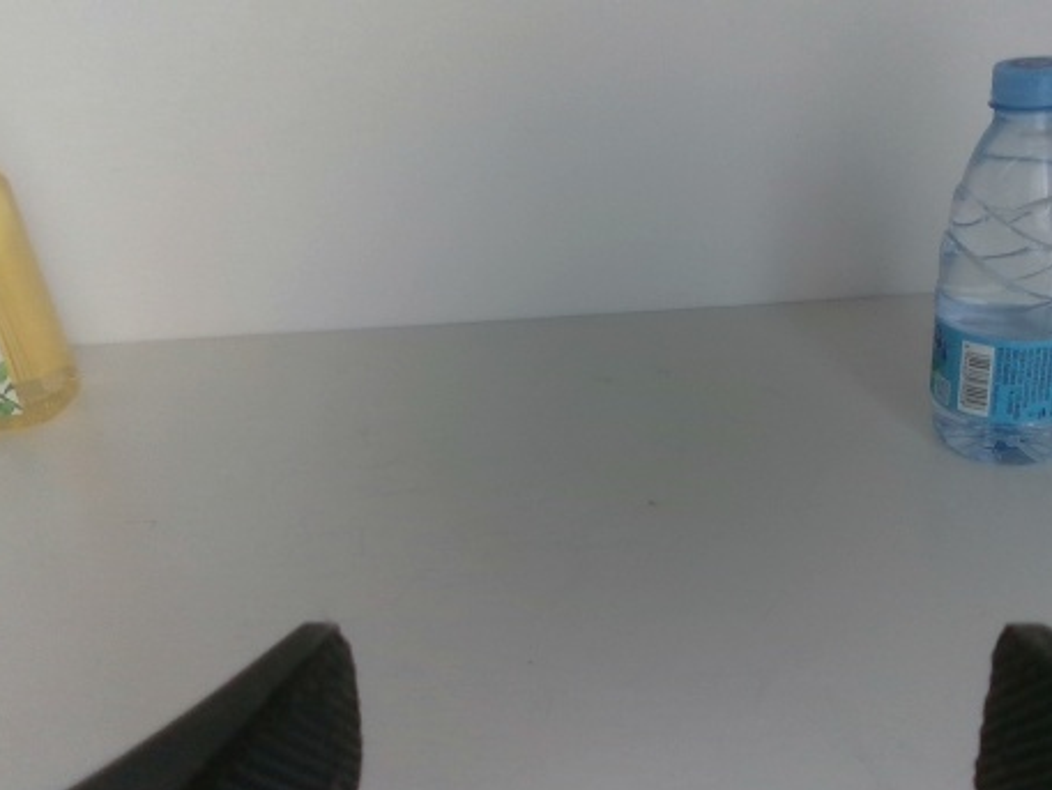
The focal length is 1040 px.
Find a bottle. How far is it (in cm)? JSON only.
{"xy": [1020, 240], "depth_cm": 40.3}
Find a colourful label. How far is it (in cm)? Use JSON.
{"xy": [1011, 381], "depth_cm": 42.0}
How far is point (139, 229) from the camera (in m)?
0.632
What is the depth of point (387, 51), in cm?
57.2
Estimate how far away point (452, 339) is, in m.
0.638
